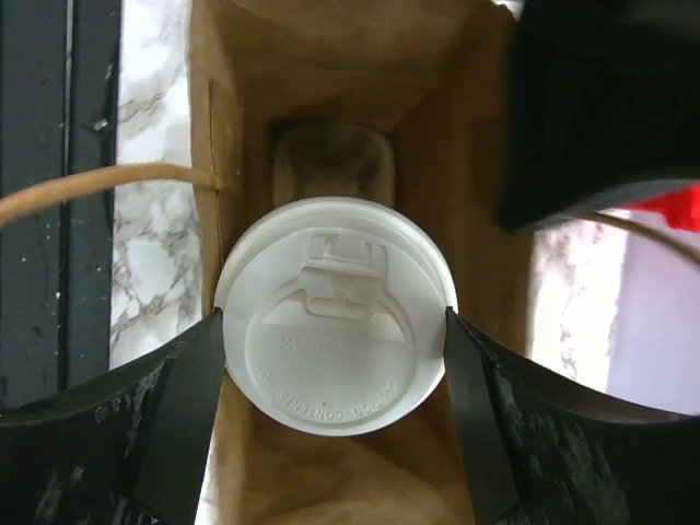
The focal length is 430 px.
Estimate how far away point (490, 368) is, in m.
0.095
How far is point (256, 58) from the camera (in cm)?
19.9
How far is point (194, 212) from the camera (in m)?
0.390
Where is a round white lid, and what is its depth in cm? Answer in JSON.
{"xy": [334, 295], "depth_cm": 14.5}
